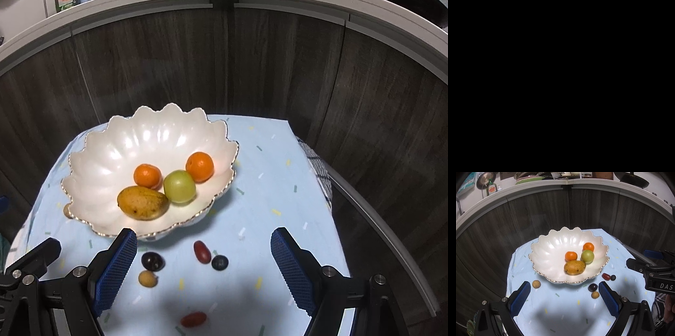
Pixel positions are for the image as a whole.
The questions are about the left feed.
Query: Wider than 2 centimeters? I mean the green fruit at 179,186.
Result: yes
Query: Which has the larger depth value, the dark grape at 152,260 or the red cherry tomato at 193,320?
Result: the dark grape
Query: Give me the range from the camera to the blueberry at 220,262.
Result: 23 centimeters
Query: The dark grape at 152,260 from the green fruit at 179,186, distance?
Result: 11 centimeters
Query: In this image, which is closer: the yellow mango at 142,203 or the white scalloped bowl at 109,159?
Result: the yellow mango
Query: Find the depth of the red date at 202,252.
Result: 24 centimeters
